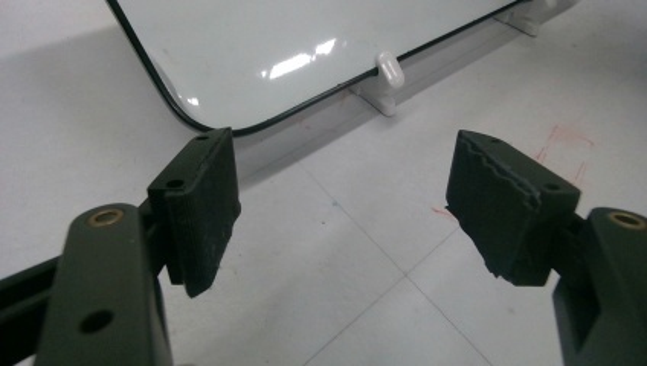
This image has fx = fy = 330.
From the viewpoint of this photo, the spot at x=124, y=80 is 9 inches away.
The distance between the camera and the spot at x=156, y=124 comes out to 8 inches.
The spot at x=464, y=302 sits 6 inches from the camera.
